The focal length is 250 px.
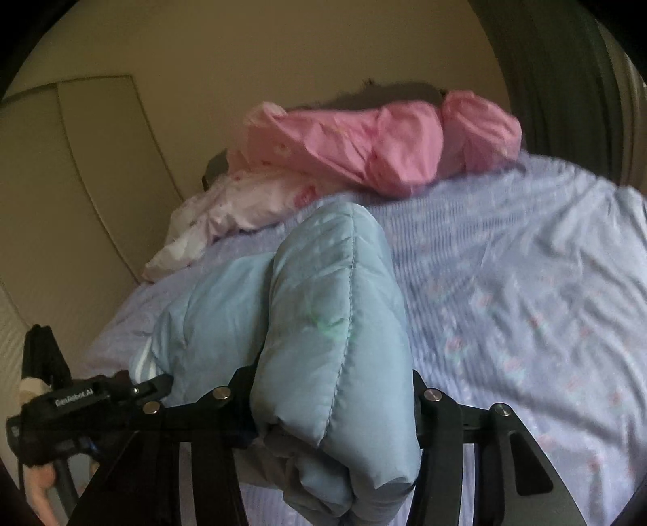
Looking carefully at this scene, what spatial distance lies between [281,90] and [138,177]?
1.29 metres

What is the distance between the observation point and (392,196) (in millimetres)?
493

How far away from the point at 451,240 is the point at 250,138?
1.938 feet

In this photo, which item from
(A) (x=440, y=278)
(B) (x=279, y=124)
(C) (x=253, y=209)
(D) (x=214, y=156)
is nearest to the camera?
(A) (x=440, y=278)

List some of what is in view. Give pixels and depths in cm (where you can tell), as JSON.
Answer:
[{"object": "lilac striped floral sheet", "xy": [526, 283], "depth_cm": 23.4}, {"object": "light blue quilted pants", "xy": [324, 324]}]

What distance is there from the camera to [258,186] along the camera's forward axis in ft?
2.04

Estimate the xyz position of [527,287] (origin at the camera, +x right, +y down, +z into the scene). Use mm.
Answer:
(241, 10, 230)

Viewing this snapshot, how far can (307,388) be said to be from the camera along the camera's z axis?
61 millimetres

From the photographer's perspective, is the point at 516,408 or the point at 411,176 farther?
the point at 411,176

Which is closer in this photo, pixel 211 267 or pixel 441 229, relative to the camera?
pixel 441 229

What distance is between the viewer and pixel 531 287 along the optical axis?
22.7cm

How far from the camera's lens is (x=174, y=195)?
1.85 meters

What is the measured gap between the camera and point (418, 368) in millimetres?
220

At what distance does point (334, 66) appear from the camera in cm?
131.4

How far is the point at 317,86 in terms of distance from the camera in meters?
1.42

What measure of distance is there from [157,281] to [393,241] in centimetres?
77.3

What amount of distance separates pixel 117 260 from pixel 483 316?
1833 millimetres

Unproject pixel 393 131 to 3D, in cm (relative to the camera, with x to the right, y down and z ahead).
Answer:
(15.8, -35.4, 51.0)
